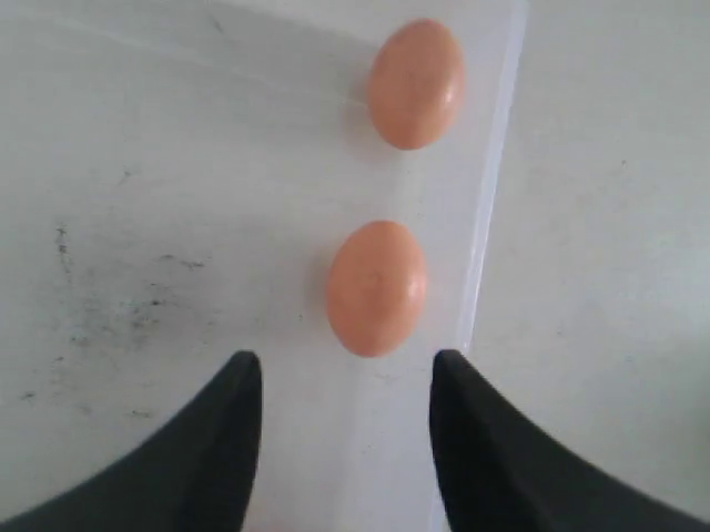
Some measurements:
In this image, the depth of the spot at pixel (689, 18) is roughly 32.5 cm.
The distance from the camera to the spot at pixel (543, 316) exceeds that to the spot at pixel (229, 432) by 19.3 cm.
Between the spot at pixel (452, 183) and the spot at pixel (412, 27), the one closer to the camera is the spot at pixel (412, 27).
The camera's distance to the spot at pixel (602, 136) is greater than its distance to the spot at pixel (265, 355) by 5.6 cm.
The spot at pixel (229, 432) and the spot at pixel (543, 316) are 22.6 cm apart.
Straight-line distance, the spot at pixel (689, 18) to the spot at pixel (602, 136): 9.9 cm.
